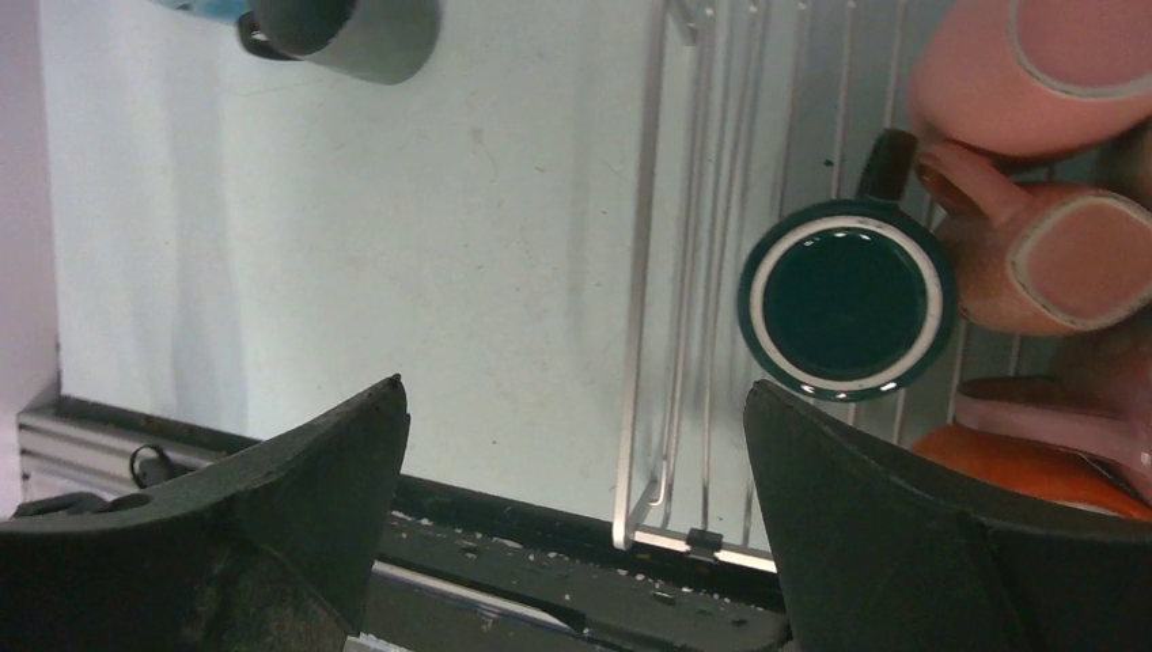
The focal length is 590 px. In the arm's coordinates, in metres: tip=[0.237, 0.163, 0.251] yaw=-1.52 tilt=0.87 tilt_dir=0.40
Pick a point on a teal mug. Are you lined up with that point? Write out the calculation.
Teal mug: pixel (845, 302)
Spot straight below the gripper: (717, 319)
Offset right in the image ≈ 0.068 m
Offset up in the image ≈ 0.019 m
Image right, in the arm's axes = (cos(yaw), sin(yaw)) = (cos(-1.52), sin(-1.52)) = (0.051, -0.999)
Image up, in the arm's axes = (-sin(yaw), cos(yaw)) = (0.999, 0.051)
Move = offset right × image right + offset up × image up = 0.068 × (0.051, -0.999) + 0.019 × (0.999, 0.051) = (0.022, -0.067) m
Target = tip + move = (0.237, 0.163) + (0.022, -0.067) = (0.259, 0.096) m
Distance to move = √(0.022² + (-0.067)²) = 0.071 m
Lined up (within 0.02 m)? 0.071 ≥ 0.02, so no
